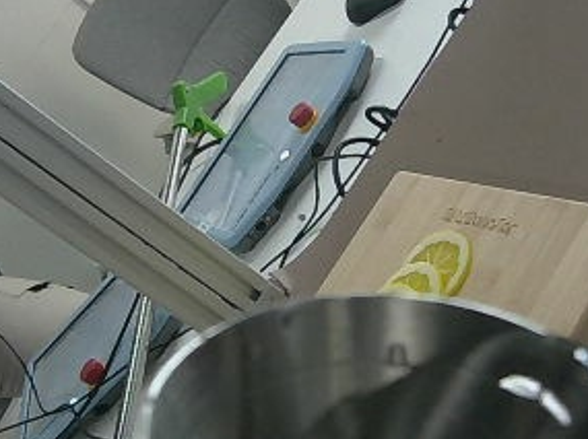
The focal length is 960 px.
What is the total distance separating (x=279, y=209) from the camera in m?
1.083

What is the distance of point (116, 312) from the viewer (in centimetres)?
120.5

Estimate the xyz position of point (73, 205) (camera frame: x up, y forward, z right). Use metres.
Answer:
(0.010, 0.655, -0.151)

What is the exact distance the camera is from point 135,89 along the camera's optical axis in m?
2.171

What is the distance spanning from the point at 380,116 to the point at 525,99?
8.13 inches

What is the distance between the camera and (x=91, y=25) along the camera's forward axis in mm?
2144

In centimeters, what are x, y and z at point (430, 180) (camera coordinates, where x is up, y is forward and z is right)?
(2.7, 65.8, 9.3)

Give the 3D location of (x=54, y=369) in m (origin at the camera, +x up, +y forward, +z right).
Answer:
(-0.193, 1.247, -0.308)

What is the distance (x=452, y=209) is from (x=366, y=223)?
8.6cm

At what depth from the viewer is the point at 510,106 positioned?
2.187 ft

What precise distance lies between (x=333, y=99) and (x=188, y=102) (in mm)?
259

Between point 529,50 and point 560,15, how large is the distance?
0.108 feet

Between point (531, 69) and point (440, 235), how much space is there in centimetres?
15.8

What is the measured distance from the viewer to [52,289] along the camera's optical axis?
157.5 cm

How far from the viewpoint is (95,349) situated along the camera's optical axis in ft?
3.886

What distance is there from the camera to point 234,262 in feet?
2.321

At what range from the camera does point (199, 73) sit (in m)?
2.239
